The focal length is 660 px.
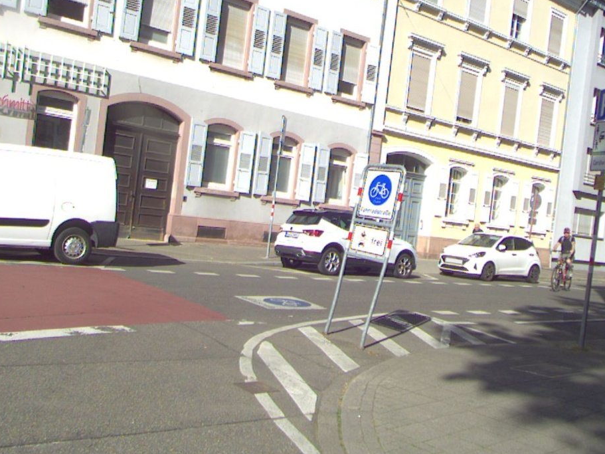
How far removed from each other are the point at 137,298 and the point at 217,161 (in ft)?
35.7

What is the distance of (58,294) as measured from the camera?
27.5ft

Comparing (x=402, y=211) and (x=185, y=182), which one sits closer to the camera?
(x=402, y=211)

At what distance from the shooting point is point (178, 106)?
1829 cm

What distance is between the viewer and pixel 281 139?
68.1 feet

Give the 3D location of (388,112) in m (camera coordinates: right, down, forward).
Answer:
(3.07, -3.93, 23.29)

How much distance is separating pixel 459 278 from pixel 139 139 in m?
10.3

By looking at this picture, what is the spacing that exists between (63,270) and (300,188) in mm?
11132

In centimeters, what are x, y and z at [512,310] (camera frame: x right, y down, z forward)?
(430, 163, 1351)

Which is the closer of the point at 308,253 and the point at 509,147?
the point at 308,253

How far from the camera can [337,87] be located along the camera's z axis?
21701 mm

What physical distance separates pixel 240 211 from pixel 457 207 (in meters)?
10.5

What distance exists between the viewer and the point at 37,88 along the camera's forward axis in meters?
16.0

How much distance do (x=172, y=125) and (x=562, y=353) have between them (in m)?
13.6

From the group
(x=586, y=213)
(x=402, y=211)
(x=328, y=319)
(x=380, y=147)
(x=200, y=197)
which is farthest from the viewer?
(x=586, y=213)

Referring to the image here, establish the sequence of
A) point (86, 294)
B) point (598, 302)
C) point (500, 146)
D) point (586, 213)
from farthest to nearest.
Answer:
point (586, 213), point (500, 146), point (598, 302), point (86, 294)

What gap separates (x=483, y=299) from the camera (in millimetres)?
14631

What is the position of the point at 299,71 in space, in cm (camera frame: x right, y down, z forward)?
(-12, -481, 2093)

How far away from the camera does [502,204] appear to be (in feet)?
92.5

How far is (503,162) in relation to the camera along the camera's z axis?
27539mm

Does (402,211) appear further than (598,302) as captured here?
No

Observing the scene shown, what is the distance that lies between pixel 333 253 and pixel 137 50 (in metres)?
7.46

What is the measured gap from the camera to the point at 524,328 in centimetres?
1138
